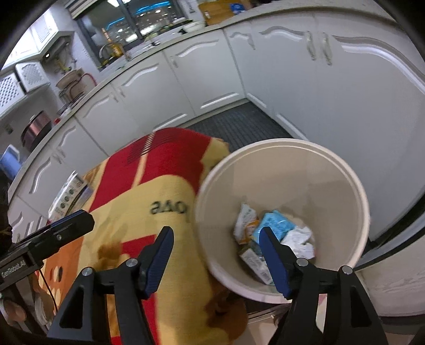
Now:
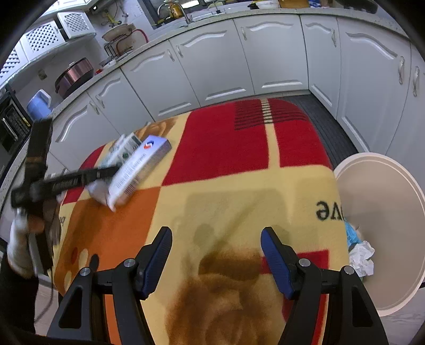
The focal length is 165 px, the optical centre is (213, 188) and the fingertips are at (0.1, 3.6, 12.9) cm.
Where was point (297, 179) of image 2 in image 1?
[145, 190]
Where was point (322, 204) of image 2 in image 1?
[156, 203]
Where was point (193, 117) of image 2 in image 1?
[109, 161]
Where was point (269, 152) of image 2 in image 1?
[135, 177]
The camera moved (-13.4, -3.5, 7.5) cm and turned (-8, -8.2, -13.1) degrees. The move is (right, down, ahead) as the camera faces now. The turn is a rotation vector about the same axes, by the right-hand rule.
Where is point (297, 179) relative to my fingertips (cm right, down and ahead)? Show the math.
In image 1: (145, 190)
Lens distortion: too large to triangulate
Depth ≈ 13.7 cm
Right of the camera ≈ 7.7 cm
Down from the camera ≈ -0.9 cm
Offset = (right, down, depth) - fingertips = (7.7, -0.9, 13.7) - (0.1, 3.6, 12.9) = (7.6, -4.5, 0.8) cm
Would the fingertips close on that exact spot? no
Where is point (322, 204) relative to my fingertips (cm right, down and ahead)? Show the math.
In image 1: (156, 203)
Lens distortion: too large to triangulate
Depth ≈ 11.8 cm
Right of the camera ≈ 9.3 cm
Down from the camera ≈ 1.4 cm
Offset = (right, down, depth) - fingertips = (9.3, 1.4, 11.8) - (0.1, 3.6, 12.9) = (9.2, -2.2, -1.1) cm
Would the fingertips close on that exact spot? no
